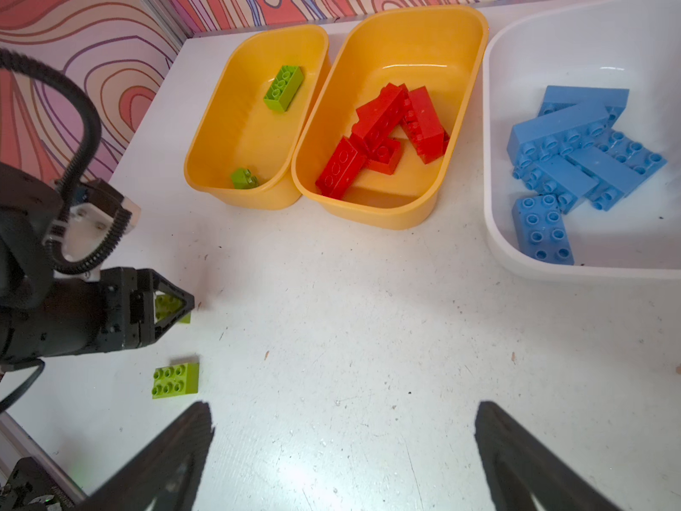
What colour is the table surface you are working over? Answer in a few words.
White
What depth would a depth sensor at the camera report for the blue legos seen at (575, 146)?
248 mm.
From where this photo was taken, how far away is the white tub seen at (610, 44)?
282 mm.
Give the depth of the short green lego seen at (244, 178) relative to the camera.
373 mm.
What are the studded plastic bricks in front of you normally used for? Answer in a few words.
Building toy structures
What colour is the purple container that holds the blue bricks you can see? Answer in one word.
White
